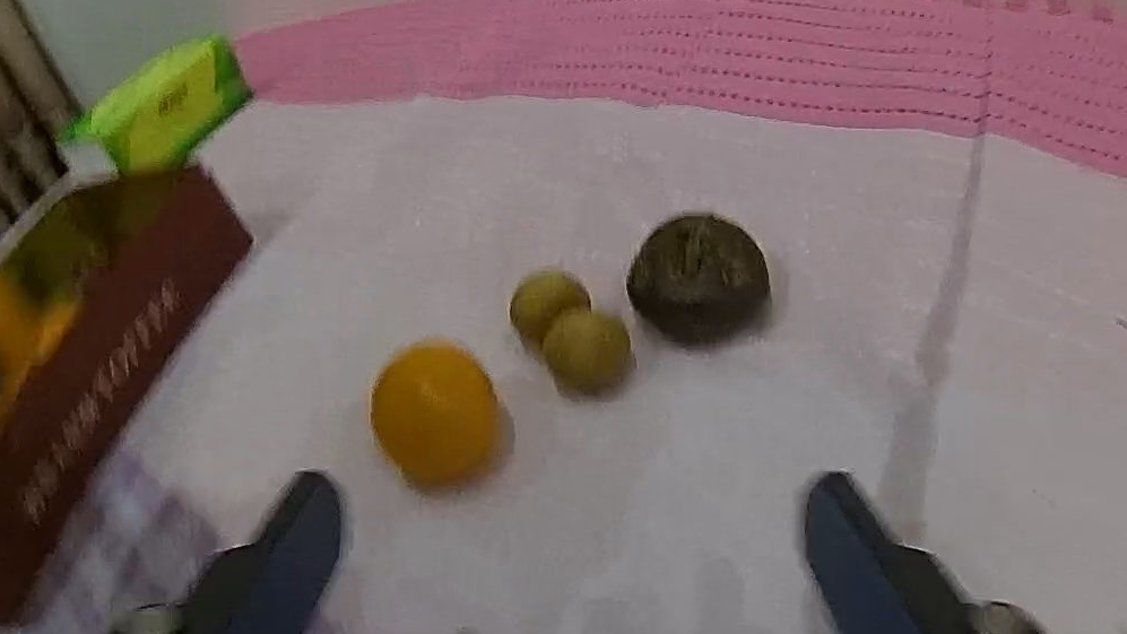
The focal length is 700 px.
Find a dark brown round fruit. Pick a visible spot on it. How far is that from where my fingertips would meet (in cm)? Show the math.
Where the fingertips would meet: pixel (576, 489), depth ≈ 12.9 cm
Dark brown round fruit: pixel (698, 278), depth ≈ 20.0 cm
Forward = object depth - fingertip depth = 20.0 - 12.9 = 7.1 cm
Right of the fingertips ≈ 3.6 cm
Down from the fingertips ≈ -4.2 cm
Total distance = sqrt(forward^2 + right^2 + down^2) = sqrt(7.1^2 + 3.6^2 + (-4.2)^2) = 9.0 cm
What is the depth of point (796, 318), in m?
0.203
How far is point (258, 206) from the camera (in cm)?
35.5
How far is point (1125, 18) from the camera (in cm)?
26.3
